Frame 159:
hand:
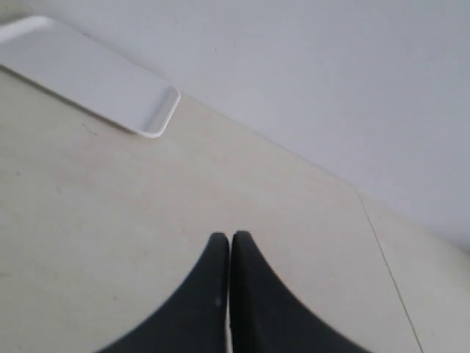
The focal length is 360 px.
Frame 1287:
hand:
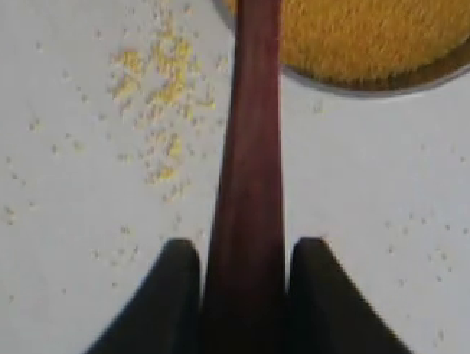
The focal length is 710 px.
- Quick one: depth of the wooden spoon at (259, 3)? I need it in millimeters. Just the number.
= 109
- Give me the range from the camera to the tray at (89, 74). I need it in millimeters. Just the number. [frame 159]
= 548
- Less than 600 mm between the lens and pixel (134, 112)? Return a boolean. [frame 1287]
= true
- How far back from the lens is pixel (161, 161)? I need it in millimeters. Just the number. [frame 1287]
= 320
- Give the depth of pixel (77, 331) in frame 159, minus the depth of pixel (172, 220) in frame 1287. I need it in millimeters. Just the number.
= -58
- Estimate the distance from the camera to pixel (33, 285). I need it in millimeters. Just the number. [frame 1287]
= 324
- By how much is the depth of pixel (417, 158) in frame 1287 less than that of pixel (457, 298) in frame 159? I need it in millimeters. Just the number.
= 269
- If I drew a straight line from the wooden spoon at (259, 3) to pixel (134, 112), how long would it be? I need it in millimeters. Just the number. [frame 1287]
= 210
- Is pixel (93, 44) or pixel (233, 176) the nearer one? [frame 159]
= pixel (233, 176)
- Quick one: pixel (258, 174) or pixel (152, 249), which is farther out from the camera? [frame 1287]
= pixel (152, 249)
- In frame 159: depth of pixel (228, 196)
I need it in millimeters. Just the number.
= 495
